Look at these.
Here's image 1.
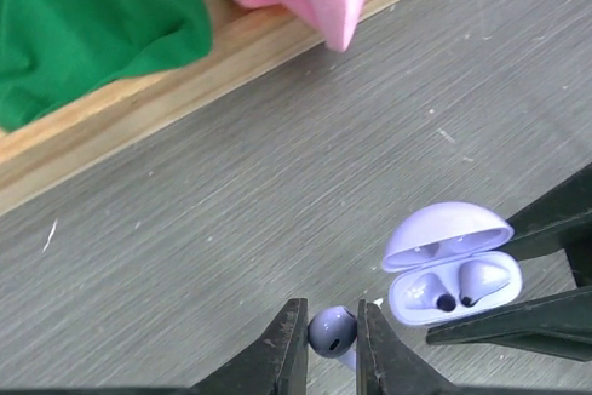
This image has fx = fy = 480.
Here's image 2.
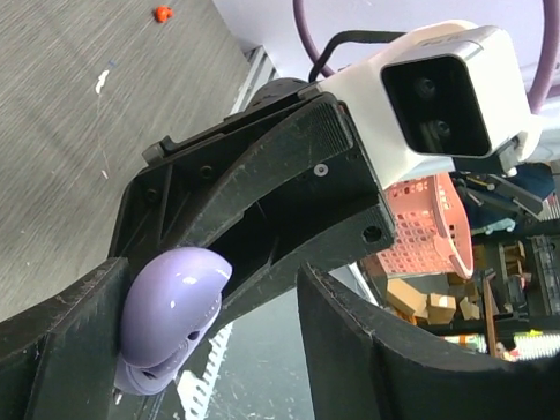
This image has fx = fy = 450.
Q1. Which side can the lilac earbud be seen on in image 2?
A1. left

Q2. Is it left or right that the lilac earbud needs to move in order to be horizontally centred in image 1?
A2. left

